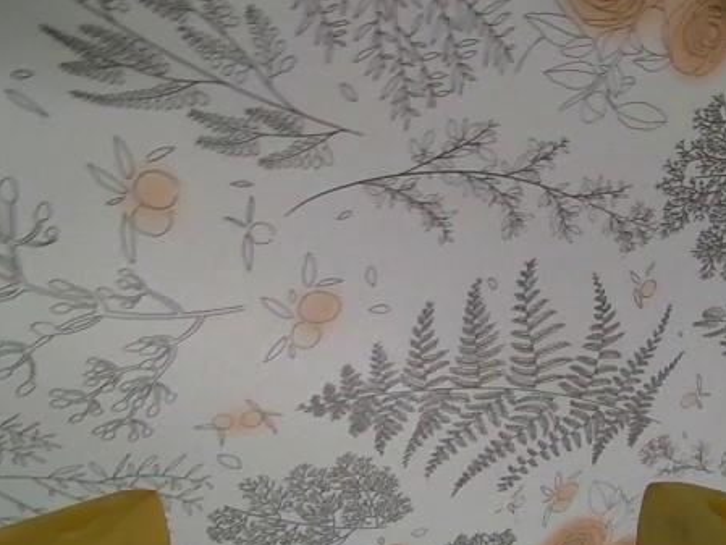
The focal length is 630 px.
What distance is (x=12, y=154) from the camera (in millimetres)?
147

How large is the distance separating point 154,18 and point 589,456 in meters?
0.232

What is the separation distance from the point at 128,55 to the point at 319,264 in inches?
2.87

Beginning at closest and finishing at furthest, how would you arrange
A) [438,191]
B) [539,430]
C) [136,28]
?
[136,28] → [438,191] → [539,430]

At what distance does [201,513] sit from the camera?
212 millimetres

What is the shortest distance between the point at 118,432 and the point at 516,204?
5.46 inches

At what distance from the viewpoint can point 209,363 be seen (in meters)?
0.187

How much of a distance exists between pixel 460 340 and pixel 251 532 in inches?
3.97

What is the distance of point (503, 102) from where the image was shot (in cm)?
17.9

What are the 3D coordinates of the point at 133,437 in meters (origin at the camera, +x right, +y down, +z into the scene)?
(-0.069, 0.050, 0.190)

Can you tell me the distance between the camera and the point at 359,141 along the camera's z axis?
17.1 cm

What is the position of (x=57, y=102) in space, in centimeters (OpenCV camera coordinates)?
(-6.9, -3.8, 14.5)

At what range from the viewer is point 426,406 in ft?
0.726

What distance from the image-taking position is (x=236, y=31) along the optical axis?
5.90 inches

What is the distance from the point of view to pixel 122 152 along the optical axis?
0.154m

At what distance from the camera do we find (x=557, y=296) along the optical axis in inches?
8.57

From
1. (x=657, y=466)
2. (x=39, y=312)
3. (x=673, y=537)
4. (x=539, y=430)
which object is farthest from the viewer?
(x=657, y=466)

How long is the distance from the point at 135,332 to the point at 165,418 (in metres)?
0.031

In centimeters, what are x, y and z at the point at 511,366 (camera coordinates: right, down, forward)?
(5.4, 3.4, 22.6)

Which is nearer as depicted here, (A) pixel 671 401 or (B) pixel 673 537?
(B) pixel 673 537

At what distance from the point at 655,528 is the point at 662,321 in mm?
172

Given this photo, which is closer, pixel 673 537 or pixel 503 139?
pixel 673 537

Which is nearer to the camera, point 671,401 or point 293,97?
point 293,97
